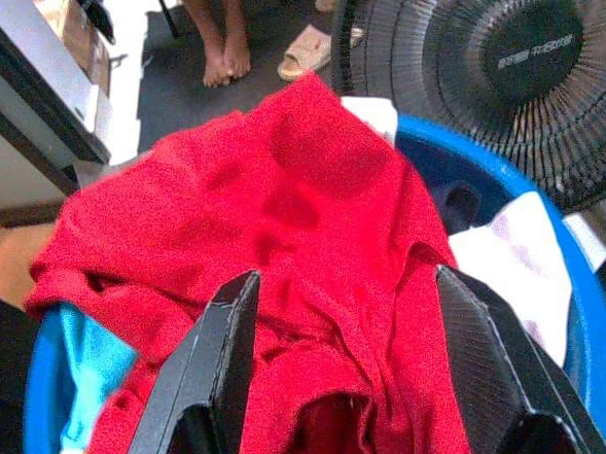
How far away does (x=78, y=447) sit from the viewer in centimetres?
19.5

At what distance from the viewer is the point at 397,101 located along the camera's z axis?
388mm

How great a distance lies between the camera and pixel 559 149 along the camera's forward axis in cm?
40.6

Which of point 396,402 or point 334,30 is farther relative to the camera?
point 334,30

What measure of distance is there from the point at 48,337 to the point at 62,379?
2.4 cm

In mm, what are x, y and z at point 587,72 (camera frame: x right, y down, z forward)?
(257, -139, 381)

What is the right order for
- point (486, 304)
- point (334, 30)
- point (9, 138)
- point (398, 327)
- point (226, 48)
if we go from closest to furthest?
1. point (486, 304)
2. point (398, 327)
3. point (334, 30)
4. point (9, 138)
5. point (226, 48)

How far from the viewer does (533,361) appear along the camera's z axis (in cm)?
7.5

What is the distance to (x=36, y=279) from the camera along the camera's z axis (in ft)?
0.788

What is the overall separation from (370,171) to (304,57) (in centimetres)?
96.7

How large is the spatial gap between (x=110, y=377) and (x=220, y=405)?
7.01 inches

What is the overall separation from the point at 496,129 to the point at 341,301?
0.270 metres

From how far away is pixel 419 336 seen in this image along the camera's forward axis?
22.7 centimetres

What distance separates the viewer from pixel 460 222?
0.281 m

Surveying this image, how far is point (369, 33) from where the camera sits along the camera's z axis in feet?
1.195

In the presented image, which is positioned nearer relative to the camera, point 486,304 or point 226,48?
point 486,304

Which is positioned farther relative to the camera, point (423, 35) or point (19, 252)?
point (19, 252)

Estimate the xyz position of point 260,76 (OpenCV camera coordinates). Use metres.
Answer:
(-0.117, -0.417, 1.160)

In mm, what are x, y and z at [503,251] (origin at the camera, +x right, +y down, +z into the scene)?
(112, 14, 235)

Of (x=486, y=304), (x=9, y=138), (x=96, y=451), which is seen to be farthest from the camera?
(x=9, y=138)

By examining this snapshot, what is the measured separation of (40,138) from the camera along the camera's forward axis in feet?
3.155

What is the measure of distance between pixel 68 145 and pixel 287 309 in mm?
987

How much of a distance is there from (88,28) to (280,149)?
4.024ft
